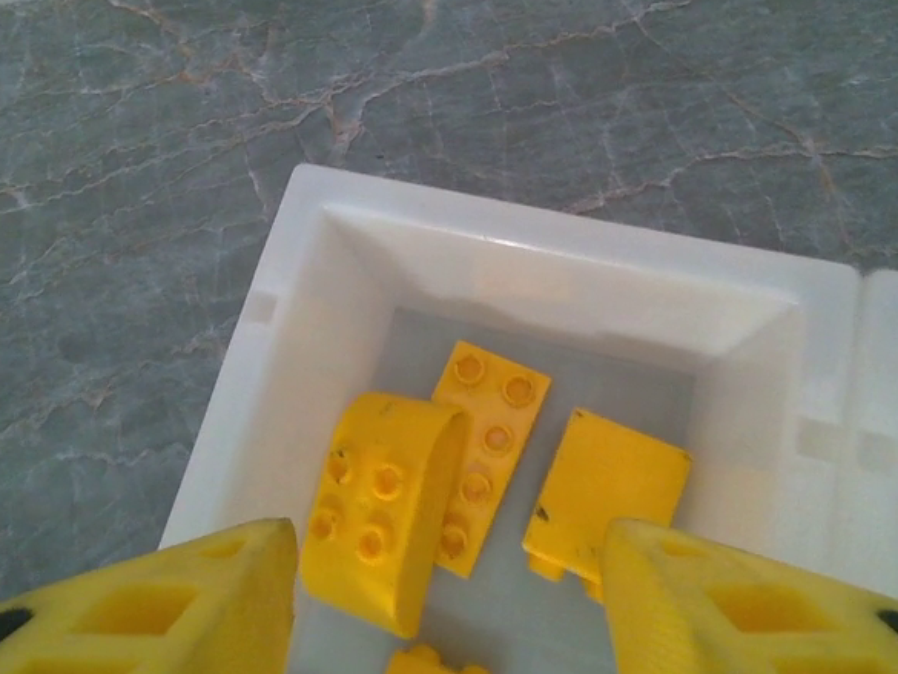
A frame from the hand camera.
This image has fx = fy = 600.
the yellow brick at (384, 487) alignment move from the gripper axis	1.8cm left / 3.6cm down.
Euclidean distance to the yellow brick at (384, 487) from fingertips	6.7cm.
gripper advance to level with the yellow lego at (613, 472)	5.1cm.
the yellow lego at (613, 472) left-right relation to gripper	Right.
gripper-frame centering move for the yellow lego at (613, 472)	4.1cm right / 2.8cm down.
